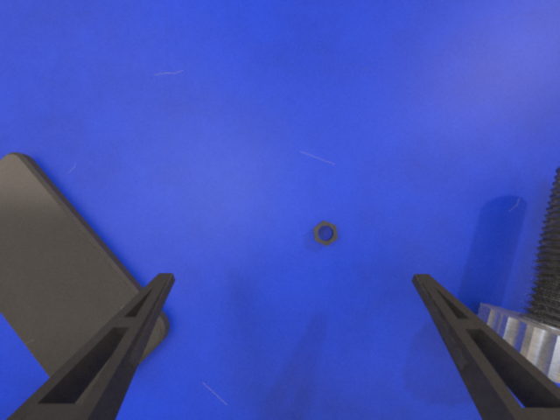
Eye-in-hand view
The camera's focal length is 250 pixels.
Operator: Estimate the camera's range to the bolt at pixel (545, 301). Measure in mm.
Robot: I'd say 109mm.
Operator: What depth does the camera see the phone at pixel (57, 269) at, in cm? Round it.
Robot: Roughly 16cm from the viewpoint.
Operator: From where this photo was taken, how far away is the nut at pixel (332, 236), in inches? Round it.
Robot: It's 6in away.
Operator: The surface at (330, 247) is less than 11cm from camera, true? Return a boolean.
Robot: False
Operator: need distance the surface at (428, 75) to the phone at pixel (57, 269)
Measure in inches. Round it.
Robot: Somewhere around 10in.
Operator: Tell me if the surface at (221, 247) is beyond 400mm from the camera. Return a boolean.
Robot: False
